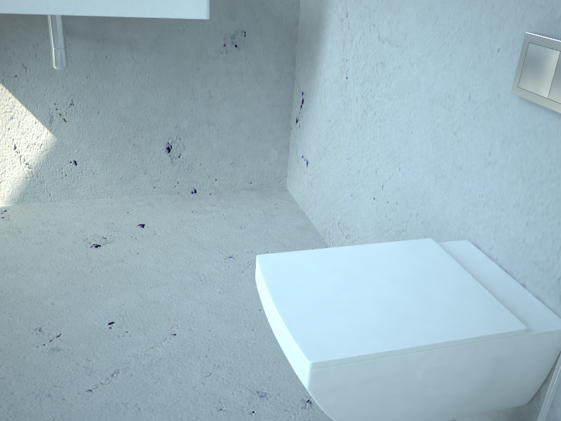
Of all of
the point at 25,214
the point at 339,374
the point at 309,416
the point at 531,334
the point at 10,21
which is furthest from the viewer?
the point at 25,214

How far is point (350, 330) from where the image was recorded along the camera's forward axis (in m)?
0.82

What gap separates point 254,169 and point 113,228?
59 cm

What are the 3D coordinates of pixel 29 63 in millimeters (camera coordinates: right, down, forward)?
(-792, -464, 1790)

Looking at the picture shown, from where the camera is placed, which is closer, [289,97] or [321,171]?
[321,171]

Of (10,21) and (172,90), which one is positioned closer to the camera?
(10,21)

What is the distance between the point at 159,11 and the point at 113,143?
25.6 inches

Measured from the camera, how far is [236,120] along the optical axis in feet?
6.80

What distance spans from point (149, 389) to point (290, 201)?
41.4 inches

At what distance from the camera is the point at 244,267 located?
1700 mm

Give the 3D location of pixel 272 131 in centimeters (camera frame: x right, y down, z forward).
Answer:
(-3, -30, 213)

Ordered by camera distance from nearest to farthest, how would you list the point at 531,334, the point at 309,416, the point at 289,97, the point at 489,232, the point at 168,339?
the point at 531,334 → the point at 489,232 → the point at 309,416 → the point at 168,339 → the point at 289,97

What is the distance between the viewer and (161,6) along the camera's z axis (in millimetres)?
1453

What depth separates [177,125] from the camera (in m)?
2.01

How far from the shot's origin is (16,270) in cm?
161

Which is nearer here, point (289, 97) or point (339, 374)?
point (339, 374)

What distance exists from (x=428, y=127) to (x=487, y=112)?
0.67 feet

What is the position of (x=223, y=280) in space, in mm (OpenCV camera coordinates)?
(-163, 201, 1631)

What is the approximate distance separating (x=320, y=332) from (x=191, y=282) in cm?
86

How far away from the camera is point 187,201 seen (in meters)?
2.08

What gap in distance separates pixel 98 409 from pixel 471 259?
2.64ft

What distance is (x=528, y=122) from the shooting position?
0.93m

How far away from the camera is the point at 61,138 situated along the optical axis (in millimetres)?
1920
